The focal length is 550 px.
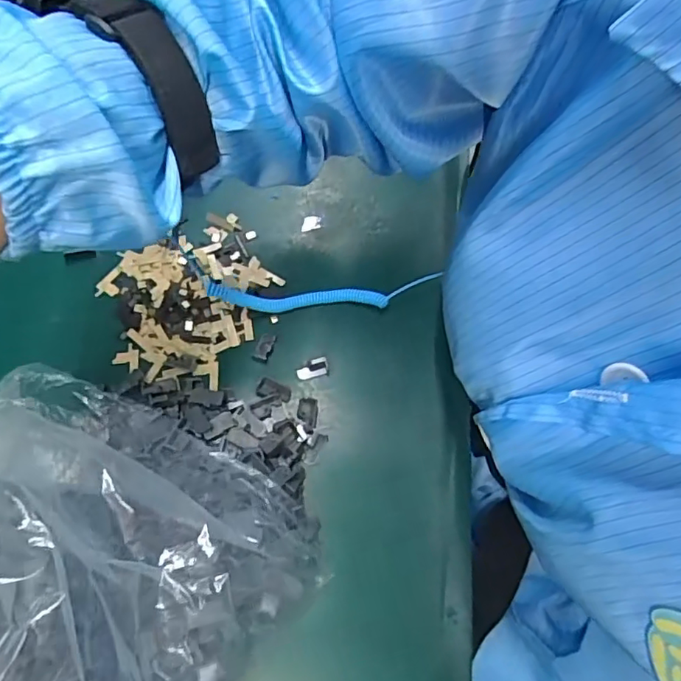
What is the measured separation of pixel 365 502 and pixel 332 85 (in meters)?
0.245

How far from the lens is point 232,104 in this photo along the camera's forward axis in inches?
8.98

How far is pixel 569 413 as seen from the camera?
22.9 centimetres

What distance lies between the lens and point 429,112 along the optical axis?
0.263 meters

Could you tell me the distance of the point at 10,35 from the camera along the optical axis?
0.171 metres

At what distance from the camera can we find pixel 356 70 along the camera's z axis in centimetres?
22.2

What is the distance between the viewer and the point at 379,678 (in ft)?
1.038

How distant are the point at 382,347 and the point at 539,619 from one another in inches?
8.51

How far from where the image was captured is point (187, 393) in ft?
1.168

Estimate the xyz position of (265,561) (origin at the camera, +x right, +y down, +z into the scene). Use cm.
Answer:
(-4.2, 12.5, 30.8)

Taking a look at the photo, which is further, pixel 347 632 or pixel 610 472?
pixel 347 632

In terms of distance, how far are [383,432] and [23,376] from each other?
21.7 cm

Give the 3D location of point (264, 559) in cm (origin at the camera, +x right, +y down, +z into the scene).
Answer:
(-4.3, 12.4, 30.7)

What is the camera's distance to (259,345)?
1.244 feet

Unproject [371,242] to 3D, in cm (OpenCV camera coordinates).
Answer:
(2.4, -7.5, 41.6)

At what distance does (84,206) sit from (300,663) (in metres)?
0.272

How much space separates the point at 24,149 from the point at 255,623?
0.810ft

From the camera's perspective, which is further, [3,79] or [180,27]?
[180,27]

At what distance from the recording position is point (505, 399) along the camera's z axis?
0.265m

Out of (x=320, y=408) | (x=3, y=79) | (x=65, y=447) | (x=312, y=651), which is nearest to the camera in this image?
(x=3, y=79)

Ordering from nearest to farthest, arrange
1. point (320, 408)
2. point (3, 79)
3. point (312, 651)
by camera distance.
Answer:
point (3, 79) < point (312, 651) < point (320, 408)

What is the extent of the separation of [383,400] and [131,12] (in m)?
0.257

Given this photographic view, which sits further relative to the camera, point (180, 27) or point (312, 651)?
point (312, 651)
